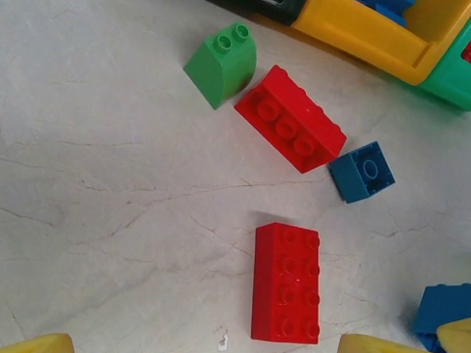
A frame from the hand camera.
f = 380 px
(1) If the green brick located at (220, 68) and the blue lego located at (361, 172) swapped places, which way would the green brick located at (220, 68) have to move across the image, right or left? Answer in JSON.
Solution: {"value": "right"}
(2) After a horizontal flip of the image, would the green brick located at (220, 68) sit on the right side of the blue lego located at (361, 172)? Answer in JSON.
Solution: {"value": "yes"}
